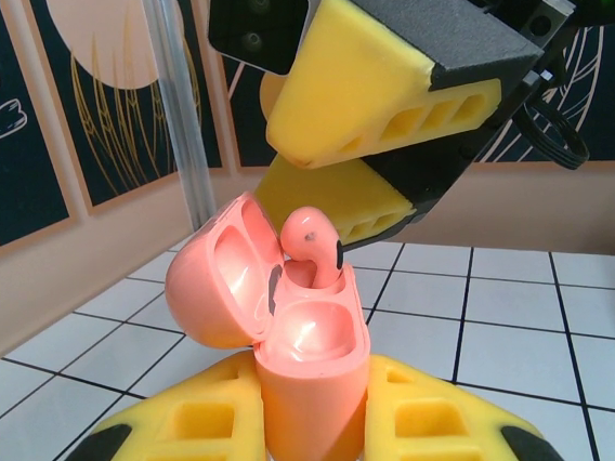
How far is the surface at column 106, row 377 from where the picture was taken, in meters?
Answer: I'd say 0.448 meters.
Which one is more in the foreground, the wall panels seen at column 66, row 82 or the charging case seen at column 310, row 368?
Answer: That's the charging case.
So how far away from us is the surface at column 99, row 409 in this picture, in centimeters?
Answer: 40.5 centimeters or so.
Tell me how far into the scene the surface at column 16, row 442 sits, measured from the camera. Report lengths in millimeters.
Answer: It's about 377 millimeters away.
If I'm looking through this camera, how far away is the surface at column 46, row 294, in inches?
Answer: About 23.4 inches.
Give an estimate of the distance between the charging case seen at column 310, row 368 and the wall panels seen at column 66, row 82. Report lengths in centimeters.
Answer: Roughly 68.2 centimeters.
